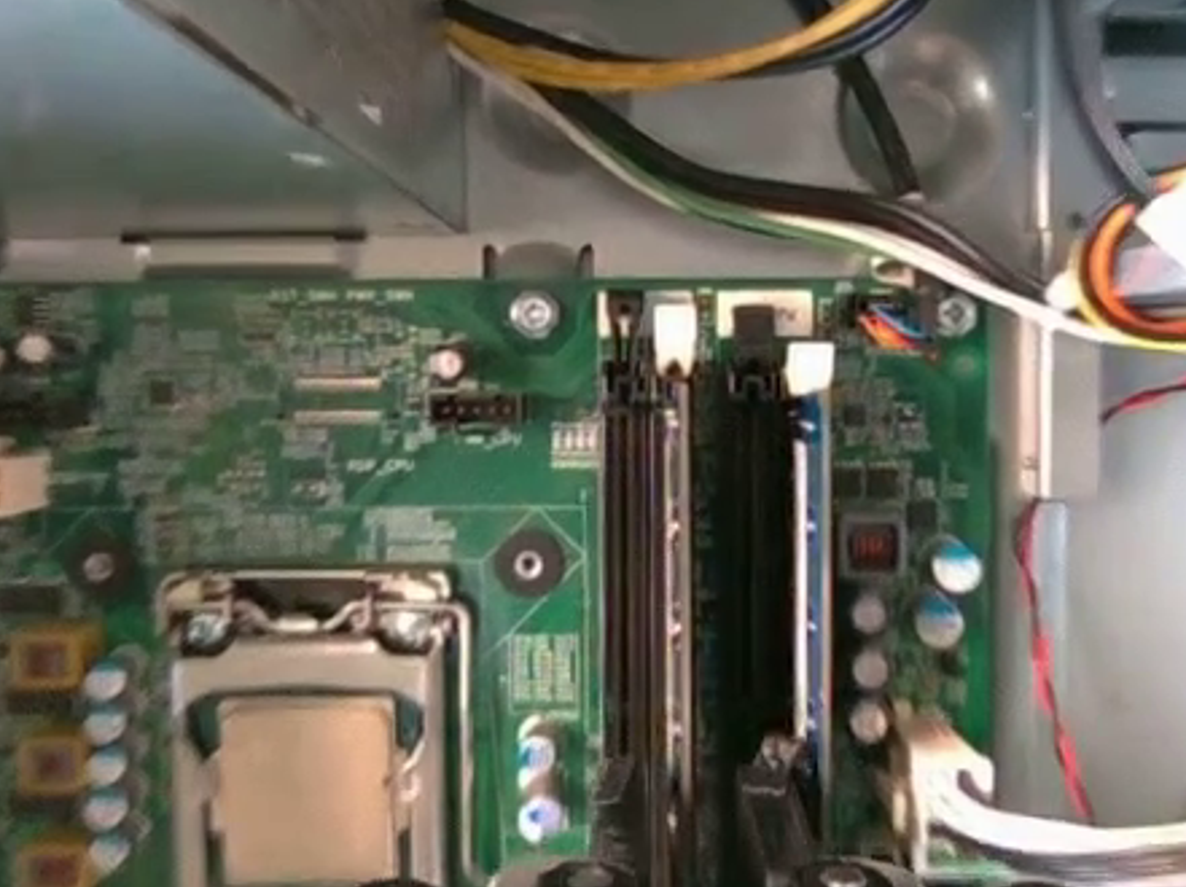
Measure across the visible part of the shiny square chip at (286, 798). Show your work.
Physical size ≈ 3.1 cm
Edge pixels: (213, 798), (393, 798)
Apparent size = 393 − 213 = 180 px
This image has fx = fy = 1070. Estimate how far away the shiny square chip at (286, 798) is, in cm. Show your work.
Distance = focal length × physical size / apparent size = 1070 × 3.1 / 180 = 18.4 cm
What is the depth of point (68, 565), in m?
0.186
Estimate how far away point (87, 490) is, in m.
0.186
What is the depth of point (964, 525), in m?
0.186
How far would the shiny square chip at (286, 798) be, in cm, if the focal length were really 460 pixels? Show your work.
Distance = focal length × physical size / apparent size = 460 × 3.1 / 180 = 7.9 cm
